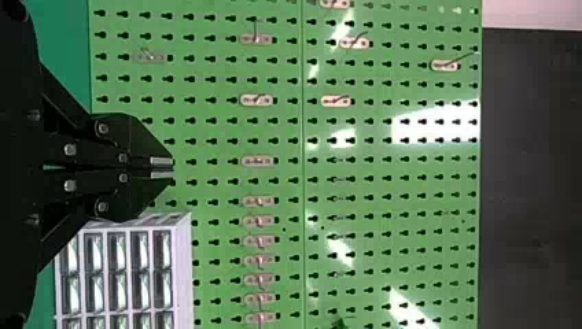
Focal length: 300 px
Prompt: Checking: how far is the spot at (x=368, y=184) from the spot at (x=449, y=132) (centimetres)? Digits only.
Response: 26.6

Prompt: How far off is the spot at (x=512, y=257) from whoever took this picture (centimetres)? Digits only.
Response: 91.2

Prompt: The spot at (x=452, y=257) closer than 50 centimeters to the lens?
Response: no

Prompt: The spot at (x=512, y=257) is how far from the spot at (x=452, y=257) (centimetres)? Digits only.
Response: 26.8

